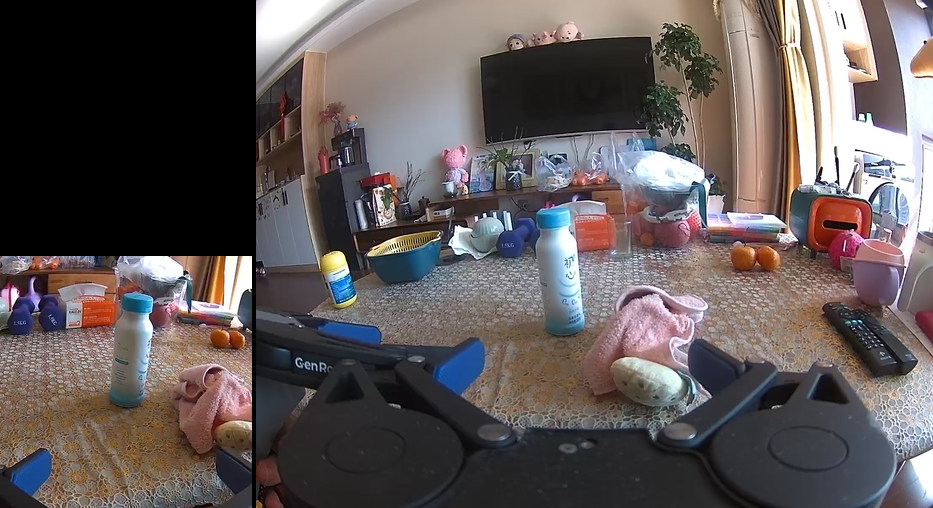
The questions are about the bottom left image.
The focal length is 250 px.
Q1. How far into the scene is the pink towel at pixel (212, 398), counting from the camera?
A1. 11.6 in.

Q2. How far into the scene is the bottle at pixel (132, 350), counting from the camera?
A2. 12.8 in.

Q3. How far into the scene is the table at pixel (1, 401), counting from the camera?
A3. 13.9 in.

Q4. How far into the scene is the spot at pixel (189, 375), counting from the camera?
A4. 14.3 in.

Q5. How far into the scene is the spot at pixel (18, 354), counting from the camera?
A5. 19.1 in.

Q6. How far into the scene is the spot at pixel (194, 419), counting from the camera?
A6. 11.8 in.

